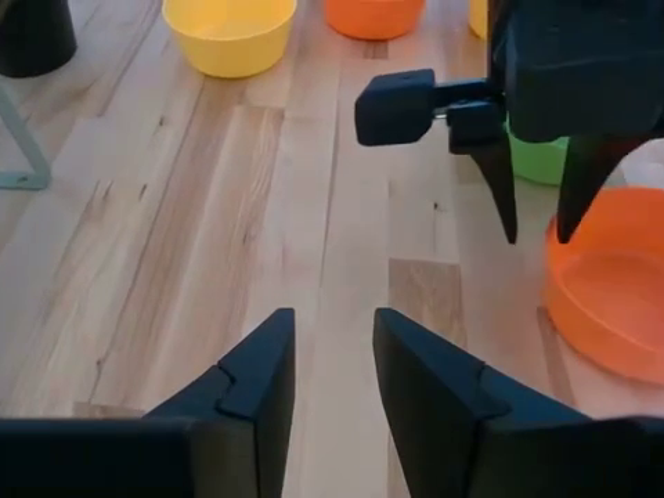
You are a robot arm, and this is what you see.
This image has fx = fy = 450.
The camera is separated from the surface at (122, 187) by 32.5 cm.
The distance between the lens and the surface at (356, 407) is 24.3 cm.
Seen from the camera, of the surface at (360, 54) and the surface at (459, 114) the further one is the surface at (360, 54).
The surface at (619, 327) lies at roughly 27.7 cm from the camera.
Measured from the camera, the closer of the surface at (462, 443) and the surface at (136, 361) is the surface at (462, 443).
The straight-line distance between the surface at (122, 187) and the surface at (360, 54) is 25.6 cm.
